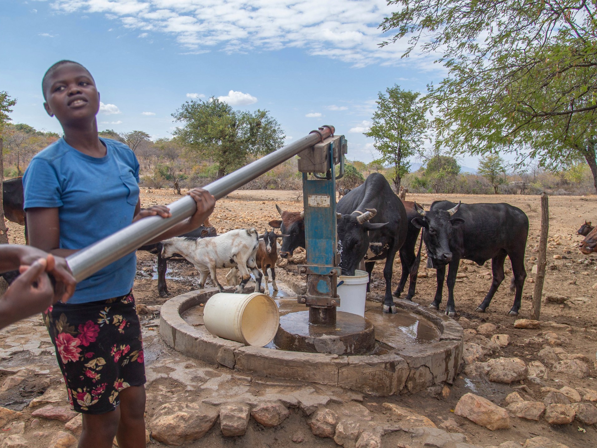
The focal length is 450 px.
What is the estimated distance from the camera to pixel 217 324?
4.05 metres

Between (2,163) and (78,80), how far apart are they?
5.83 metres

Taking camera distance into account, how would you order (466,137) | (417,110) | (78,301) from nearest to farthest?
(78,301)
(466,137)
(417,110)

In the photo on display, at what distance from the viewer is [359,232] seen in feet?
18.5

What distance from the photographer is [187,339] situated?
14.0 feet

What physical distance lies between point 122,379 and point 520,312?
6.74 metres

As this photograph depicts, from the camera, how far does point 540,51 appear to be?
27.5ft

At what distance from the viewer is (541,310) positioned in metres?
7.21

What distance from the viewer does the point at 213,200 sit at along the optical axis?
6.48ft

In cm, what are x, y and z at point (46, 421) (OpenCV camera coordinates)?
(-176, 138, 304)

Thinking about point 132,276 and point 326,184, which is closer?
point 132,276

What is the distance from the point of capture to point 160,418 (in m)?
2.97

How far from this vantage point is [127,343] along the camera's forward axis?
2033mm

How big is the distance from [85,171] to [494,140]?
27.9ft

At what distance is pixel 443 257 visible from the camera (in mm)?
6296

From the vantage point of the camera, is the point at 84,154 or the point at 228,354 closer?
the point at 84,154

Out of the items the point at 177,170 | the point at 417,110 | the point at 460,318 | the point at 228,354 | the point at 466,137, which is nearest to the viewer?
the point at 228,354

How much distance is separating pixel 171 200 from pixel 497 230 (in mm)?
13917

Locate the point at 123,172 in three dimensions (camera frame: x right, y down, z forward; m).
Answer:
(-0.80, -0.23, 2.00)

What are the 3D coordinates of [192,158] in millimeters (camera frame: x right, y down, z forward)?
(-8520, -5258, 35455)

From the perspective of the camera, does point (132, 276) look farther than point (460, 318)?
No

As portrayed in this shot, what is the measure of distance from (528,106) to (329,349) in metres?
6.69

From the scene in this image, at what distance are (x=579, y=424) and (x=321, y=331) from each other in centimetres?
215
